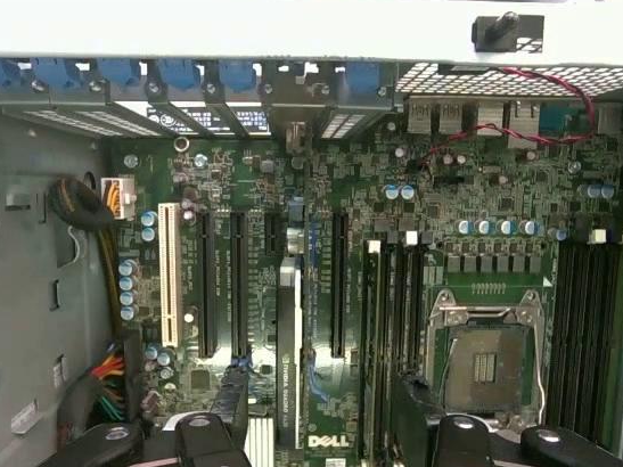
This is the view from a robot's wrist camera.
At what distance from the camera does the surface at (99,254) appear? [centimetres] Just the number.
26.3
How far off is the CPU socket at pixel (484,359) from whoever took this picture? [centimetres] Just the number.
28.8
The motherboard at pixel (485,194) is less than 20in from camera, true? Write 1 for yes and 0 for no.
1
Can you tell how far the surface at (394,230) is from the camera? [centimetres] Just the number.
27.7
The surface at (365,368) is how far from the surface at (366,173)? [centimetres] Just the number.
12.3
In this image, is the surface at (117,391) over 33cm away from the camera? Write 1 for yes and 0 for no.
0
